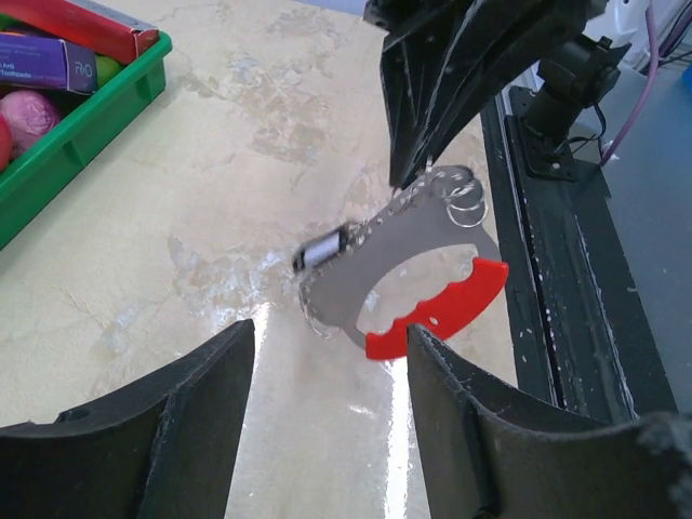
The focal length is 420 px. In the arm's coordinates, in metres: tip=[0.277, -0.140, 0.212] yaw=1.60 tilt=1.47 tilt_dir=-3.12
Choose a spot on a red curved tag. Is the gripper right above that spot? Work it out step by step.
Red curved tag: pixel (462, 302)
Where the gripper would land: (300, 456)
Error right in the picture ~ 0.088 m
Error up in the picture ~ 0.065 m
Picture right, in the arm's axes = (cos(yaw), sin(yaw)) = (cos(1.60), sin(1.60)) = (-0.029, 1.000)
Picture up, in the arm's axes = (-sin(yaw), cos(yaw)) = (-1.000, -0.029)
Move = error right * picture right + error up * picture up = 0.088 * (-0.029, 1.000) + 0.065 * (-1.000, -0.029) = (-0.068, 0.086) m
Target = tip + move = (0.277, -0.140) + (-0.068, 0.086) = (0.209, -0.054) m
Length of the move = sqrt((-0.068)**2 + 0.086**2) = 0.110 m
Lined up (within 0.02 m)? 0.110 >= 0.02, so no
